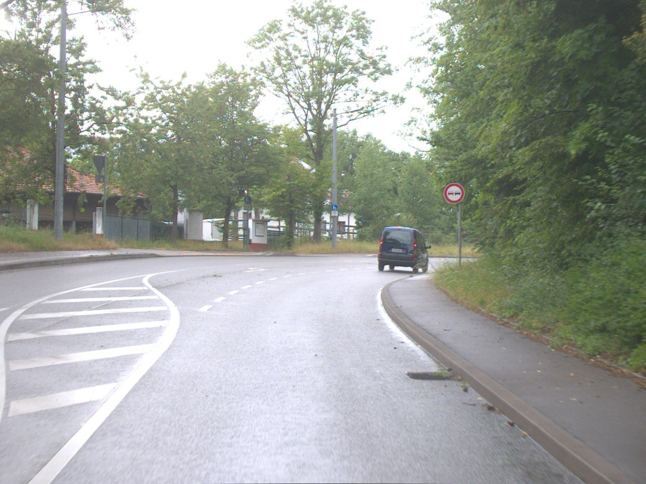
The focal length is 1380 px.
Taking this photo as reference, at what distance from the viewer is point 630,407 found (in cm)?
1082

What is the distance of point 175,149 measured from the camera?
62114 millimetres

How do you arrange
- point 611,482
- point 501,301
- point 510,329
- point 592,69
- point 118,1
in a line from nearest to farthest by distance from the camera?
1. point 611,482
2. point 592,69
3. point 510,329
4. point 501,301
5. point 118,1

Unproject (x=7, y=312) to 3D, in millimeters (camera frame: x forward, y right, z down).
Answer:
(20287, -4632, 1034)

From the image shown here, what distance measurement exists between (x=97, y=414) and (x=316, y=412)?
1764 millimetres

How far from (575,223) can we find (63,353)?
8.69m

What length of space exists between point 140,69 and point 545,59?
1954 inches

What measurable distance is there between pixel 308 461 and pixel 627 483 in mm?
2156

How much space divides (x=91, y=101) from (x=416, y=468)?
144 ft

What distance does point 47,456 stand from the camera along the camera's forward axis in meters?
8.78

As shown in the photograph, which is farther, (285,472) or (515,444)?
(515,444)

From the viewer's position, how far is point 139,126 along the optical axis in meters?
61.4

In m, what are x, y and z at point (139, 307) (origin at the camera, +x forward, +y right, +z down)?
(22.74, -3.02, 1.07)

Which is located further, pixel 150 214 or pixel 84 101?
pixel 150 214

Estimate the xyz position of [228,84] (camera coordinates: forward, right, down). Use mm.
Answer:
(70389, -4798, -7944)

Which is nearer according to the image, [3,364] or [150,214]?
[3,364]

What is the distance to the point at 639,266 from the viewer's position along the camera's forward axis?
13.3m

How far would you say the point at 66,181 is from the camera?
5374 centimetres

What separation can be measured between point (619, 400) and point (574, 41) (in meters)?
6.48

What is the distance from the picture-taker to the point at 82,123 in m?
50.9

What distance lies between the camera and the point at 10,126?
4594 cm

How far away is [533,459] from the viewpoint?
29.5ft

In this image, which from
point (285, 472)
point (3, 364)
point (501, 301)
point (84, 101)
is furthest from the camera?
point (84, 101)
